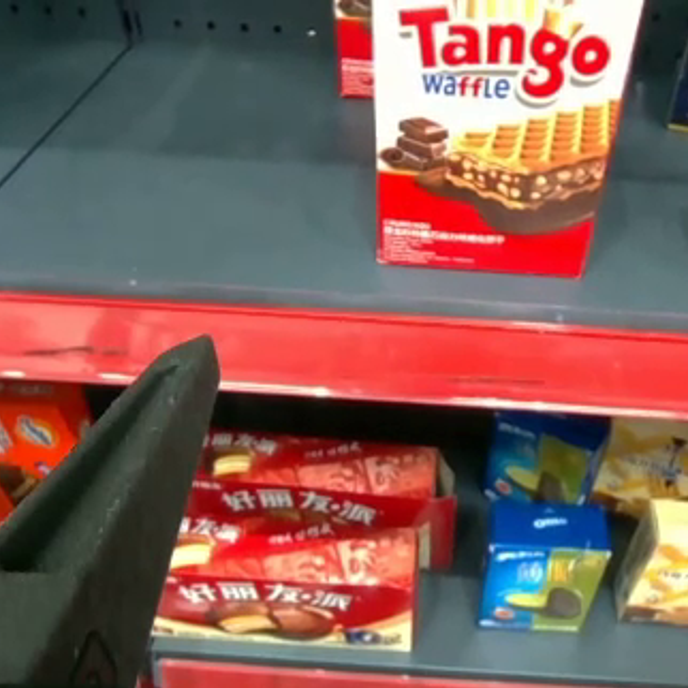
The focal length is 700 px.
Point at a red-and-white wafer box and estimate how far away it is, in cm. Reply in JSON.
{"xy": [498, 129], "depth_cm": 25.8}
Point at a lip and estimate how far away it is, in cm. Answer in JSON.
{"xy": [509, 353], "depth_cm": 29.0}
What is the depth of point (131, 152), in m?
0.368
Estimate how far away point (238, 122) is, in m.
0.396
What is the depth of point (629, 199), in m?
0.359
